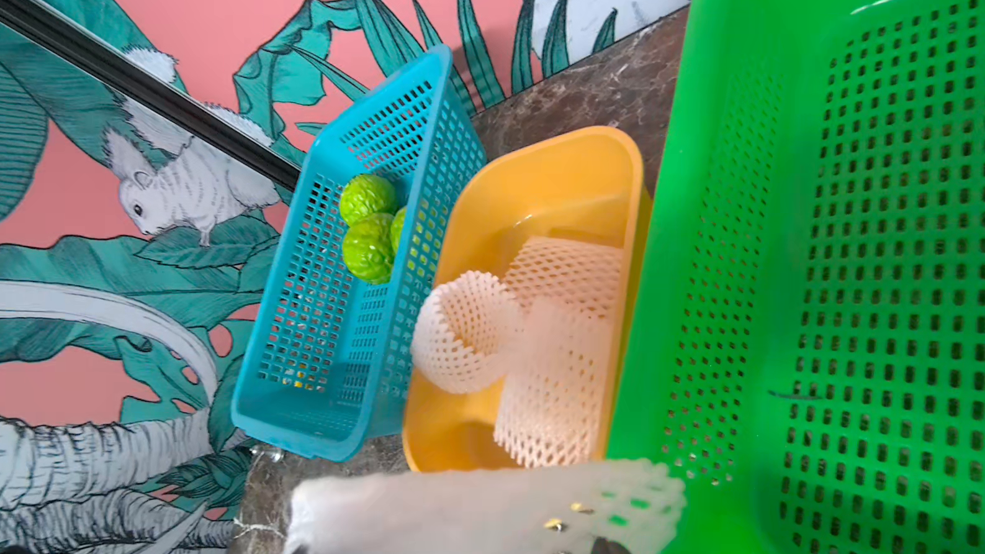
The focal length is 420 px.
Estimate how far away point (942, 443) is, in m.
0.178
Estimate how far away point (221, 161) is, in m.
0.670
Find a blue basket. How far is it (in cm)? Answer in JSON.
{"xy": [328, 363], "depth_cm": 52.5}
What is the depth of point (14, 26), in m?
0.505
